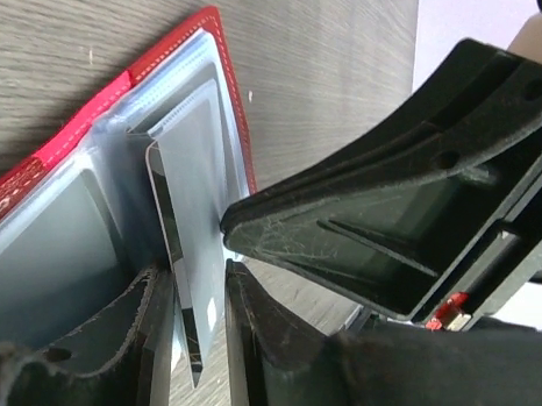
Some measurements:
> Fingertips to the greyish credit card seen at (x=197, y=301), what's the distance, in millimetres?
10 mm.
